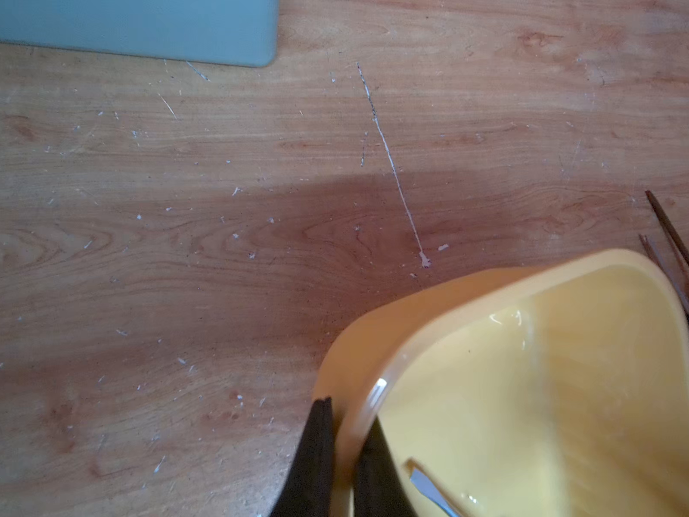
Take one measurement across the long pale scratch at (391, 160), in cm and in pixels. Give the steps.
Real size: about 17.5 cm
Opposite edges: (359, 63), (427, 267)
Size in pixels = sqrt((427 - 359)^2 + (267 - 63)^2) = 215 px
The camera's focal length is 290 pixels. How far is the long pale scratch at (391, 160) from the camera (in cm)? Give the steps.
Depth = focal length * real size / size in pixels = 290 * 17.5 / 215 = 23.6 cm
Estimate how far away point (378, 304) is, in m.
0.21
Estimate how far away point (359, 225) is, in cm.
22.0
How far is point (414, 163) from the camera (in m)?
0.24
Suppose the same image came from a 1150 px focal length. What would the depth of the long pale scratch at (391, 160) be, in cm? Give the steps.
Depth = focal length * real size / size in pixels = 1150 * 17.5 / 215 = 93.6 cm
